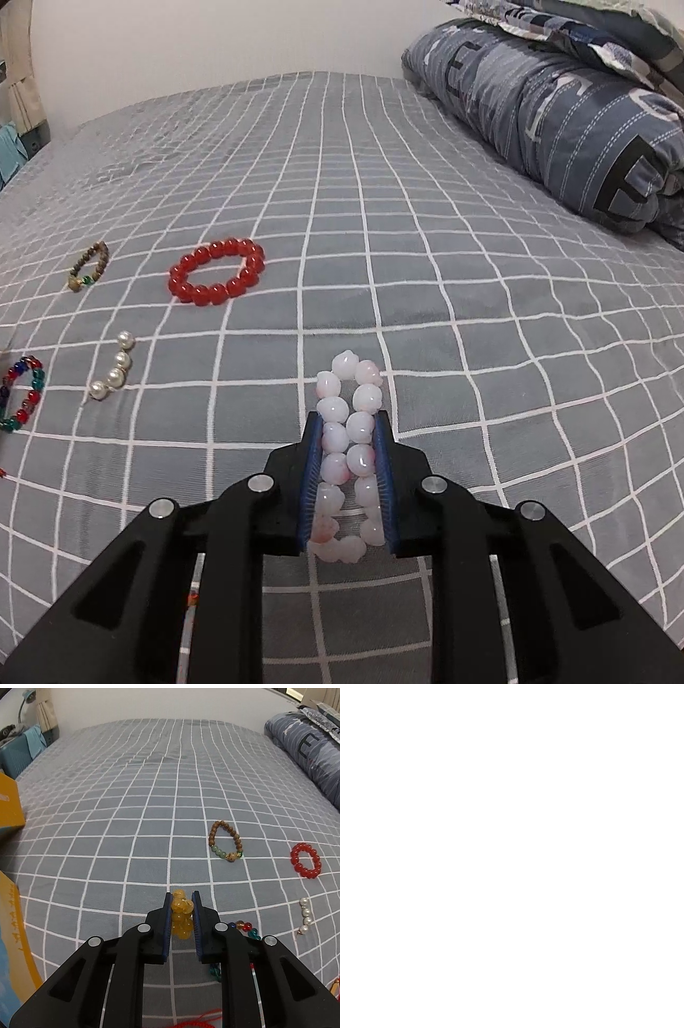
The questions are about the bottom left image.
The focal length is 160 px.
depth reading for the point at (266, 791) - 341 mm
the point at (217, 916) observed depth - 85 mm
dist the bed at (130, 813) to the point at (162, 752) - 354 mm
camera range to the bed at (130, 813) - 256 mm
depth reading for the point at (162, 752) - 462 mm
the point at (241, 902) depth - 165 mm
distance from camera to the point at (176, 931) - 107 mm
